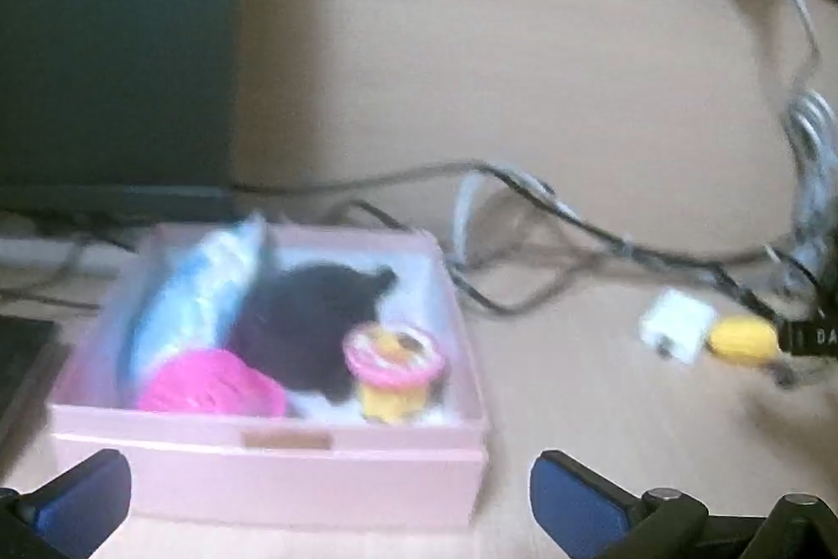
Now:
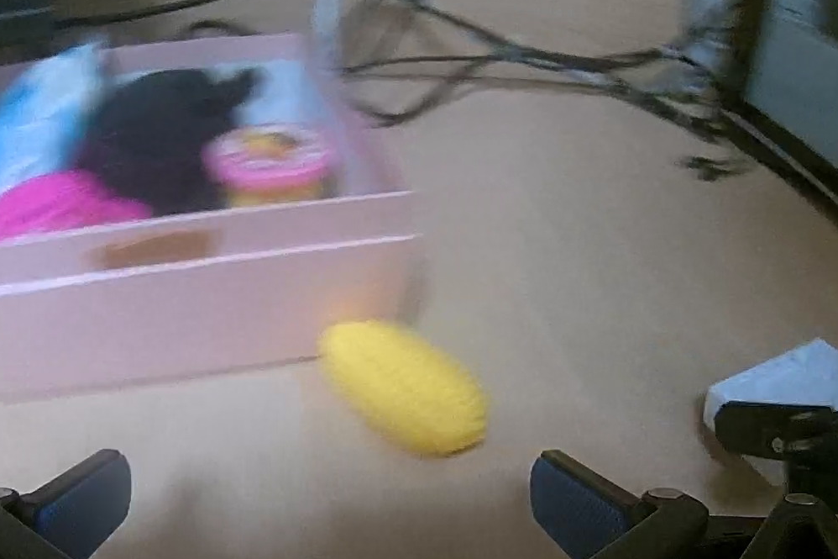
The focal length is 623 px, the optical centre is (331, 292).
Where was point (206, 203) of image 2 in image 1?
[337, 388]
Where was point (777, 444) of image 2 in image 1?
out of view
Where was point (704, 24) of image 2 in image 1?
[810, 226]
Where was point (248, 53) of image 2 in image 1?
[387, 248]
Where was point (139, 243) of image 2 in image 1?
[274, 433]
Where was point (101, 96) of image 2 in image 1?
[258, 278]
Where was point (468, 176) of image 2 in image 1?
[563, 377]
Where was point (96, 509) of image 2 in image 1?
on the gripper
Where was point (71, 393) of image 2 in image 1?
[203, 524]
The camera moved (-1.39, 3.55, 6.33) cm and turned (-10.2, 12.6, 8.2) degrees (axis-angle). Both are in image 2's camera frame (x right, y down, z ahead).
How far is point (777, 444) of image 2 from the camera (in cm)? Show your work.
Match in image 1: out of view, so can't triangulate
Depth by eye ≈ 14.5 cm
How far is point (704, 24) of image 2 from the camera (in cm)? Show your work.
Match in image 1: (810, 226)
Lens distortion: too large to triangulate
Depth by eye ≈ 44.5 cm
